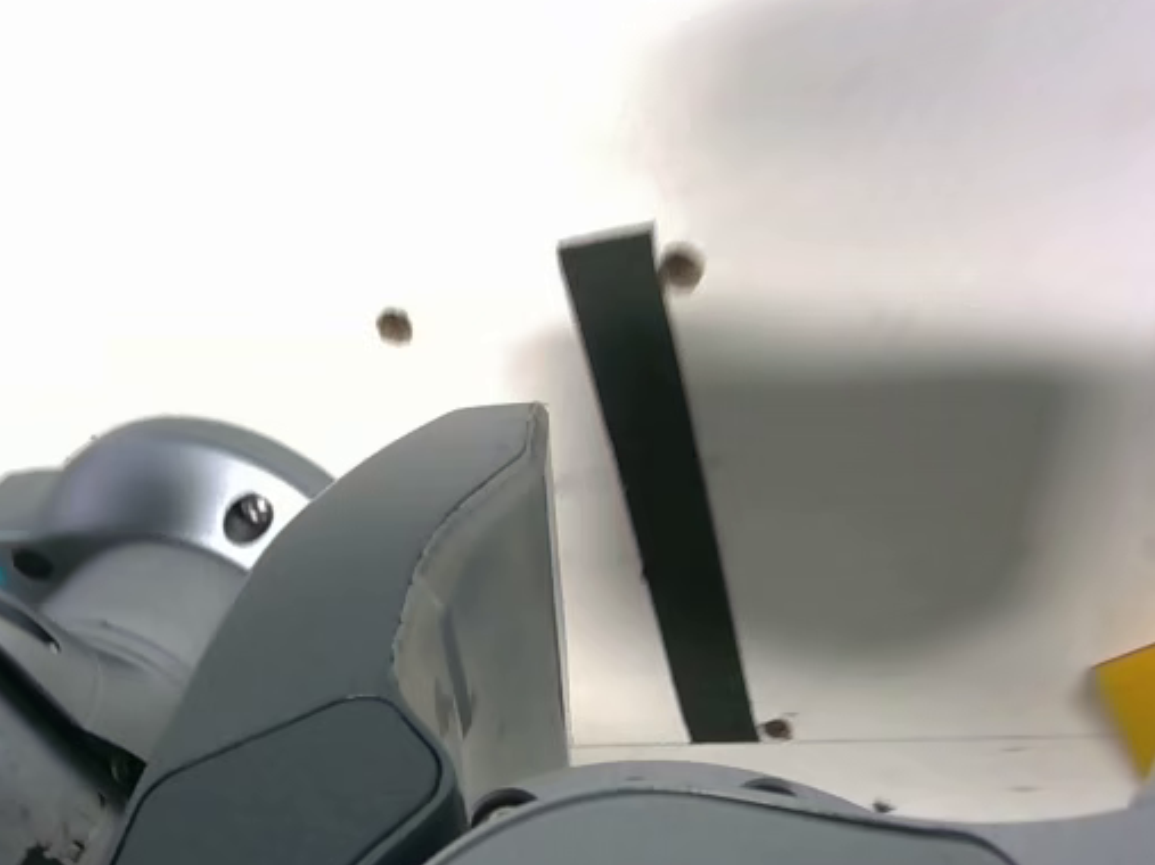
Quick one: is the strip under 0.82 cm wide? No.
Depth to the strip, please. 21.0 cm.
